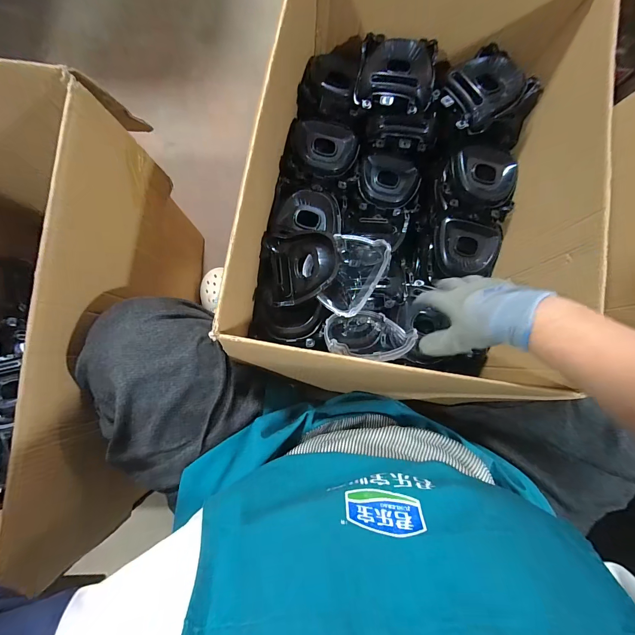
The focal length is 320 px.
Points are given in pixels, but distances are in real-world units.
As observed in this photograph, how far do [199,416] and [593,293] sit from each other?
0.493 m

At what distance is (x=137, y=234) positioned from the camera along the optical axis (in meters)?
0.511

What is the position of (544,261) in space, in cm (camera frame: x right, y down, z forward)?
(34.5, -8.5, 48.1)

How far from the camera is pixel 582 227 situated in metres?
0.416

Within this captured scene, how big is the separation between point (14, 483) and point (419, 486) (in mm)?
408

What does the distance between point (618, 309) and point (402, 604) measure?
59.8 cm

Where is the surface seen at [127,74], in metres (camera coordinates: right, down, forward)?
(-0.519, -0.662, 0.862)

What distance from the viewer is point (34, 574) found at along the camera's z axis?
14.20 inches

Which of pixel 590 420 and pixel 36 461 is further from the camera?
pixel 590 420

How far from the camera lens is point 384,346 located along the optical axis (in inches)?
21.52

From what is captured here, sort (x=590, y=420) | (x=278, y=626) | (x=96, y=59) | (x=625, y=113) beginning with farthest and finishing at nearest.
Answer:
(x=96, y=59)
(x=625, y=113)
(x=590, y=420)
(x=278, y=626)

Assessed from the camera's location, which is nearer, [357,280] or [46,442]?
[46,442]

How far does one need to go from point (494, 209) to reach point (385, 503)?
54.3 centimetres

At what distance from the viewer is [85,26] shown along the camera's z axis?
31.59 inches

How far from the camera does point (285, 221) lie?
0.573 metres

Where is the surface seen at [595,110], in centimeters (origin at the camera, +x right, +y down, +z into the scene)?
(36.2, -27.0, 41.2)

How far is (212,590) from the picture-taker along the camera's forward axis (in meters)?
0.196

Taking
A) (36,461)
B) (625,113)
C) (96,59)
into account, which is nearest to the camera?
(36,461)

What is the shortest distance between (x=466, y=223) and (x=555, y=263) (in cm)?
17.7

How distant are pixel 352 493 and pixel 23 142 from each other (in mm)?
817

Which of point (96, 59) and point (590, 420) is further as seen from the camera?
point (96, 59)

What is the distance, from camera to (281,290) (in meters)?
0.544

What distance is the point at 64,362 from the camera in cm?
38.1
